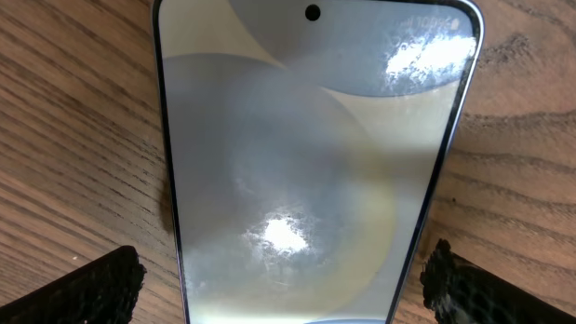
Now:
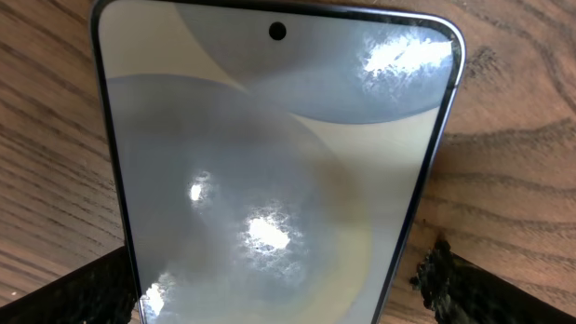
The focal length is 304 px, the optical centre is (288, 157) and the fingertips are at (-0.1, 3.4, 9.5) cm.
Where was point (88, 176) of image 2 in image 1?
[149, 150]
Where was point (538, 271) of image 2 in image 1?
[566, 254]
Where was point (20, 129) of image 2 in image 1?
[95, 107]
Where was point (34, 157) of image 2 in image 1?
[104, 132]
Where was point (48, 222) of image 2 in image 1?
[110, 191]
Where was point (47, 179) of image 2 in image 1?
[113, 152]
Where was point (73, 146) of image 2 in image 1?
[138, 122]
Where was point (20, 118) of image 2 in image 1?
[96, 97]
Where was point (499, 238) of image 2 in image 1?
[527, 220]
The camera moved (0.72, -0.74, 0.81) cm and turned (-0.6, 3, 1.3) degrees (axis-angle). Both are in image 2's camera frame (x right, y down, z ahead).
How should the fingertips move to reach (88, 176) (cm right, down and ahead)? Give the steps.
In image 1: (149, 150)
Lens distortion: small
Without the rotation = (149, 150) rotated by (0.6, -3, -1.3) degrees = (129, 150)
Parallax in x = 129 - 88 = 41 px
Pixels from centre = 129 - 288 = -159 px
Depth = (focal length · move right - pixels from centre · move ahead) / parallax = (304 · 0.72 - (-159) · 0.81) / 41 = (218.88 - (-128.79)) / 41 = 347.67 / 41 = 8.5 cm
Right of the camera = (x - centre x) · depth / focal length = (88 - 288) · 8.5 / 304 = -5.6 cm
Down from the camera = (y - centre y) · depth / focal length = (176 - 157) · 8.5 / 304 = 0.5 cm
From the fingertips = (right, down, depth) - fingertips = (-5.6, 0.5, 8.5) - (-0.1, 3.4, 9.5) = (-5.5, -2.9, -1.0) cm
Between the fingers? no
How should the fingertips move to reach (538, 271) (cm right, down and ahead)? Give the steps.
In image 1: (566, 254)
Lens distortion: small
Without the rotation = (566, 254) rotated by (0.6, -3, -1.3) degrees = (539, 240)
Parallax in y = 240 - 271 = -31 px
Pixels from centre = 240 - 157 = 83 px
Depth = (focal length · move down - pixels from centre · move ahead) / parallax = (304 · (-0.74) - 83 · 0.81) / (-31) = (-224.96 - 67.23) / (-31) = -292.19 / (-31) = 9.4 cm
Right of the camera ≈ 7.9 cm
Down from the camera ≈ 3.6 cm
From the fingertips = (right, down, depth) - fingertips = (7.9, 3.6, 9.4) - (-0.1, 3.4, 9.5) = (8.0, 0.2, -0.1) cm
Between the fingers? no
